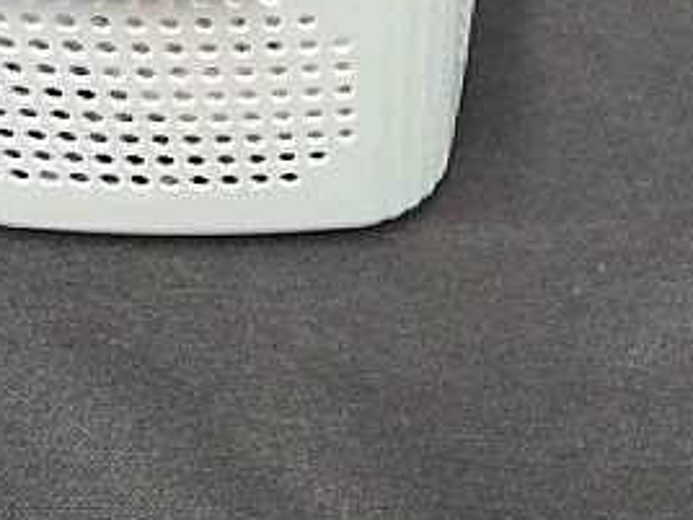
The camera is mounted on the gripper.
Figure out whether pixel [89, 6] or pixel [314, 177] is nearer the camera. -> pixel [89, 6]
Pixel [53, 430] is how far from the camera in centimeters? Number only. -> 42.7
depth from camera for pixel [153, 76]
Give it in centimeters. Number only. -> 40.9
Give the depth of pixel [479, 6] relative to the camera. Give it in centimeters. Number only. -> 56.1
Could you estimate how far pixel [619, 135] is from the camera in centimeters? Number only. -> 50.6
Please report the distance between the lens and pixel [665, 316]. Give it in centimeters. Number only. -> 44.6
